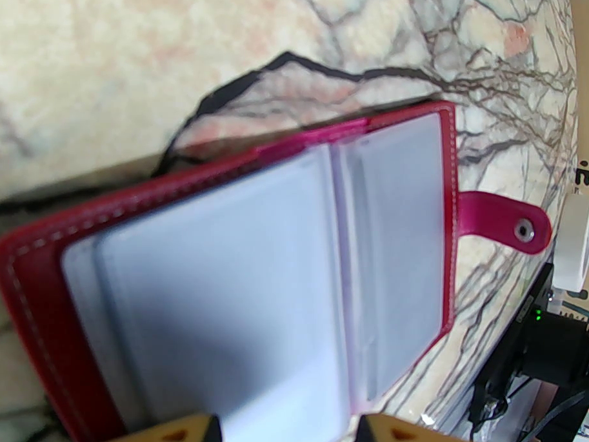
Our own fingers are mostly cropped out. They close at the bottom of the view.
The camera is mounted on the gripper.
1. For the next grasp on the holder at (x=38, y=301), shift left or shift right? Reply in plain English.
Compared with the jaws, the holder at (x=38, y=301) is off to the left.
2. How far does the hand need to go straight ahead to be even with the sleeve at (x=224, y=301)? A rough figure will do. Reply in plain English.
Along the tool axis, the sleeve at (x=224, y=301) sits beyond the tool tip by 1 centimeter.
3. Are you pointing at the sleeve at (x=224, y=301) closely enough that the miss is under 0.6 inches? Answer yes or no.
No.
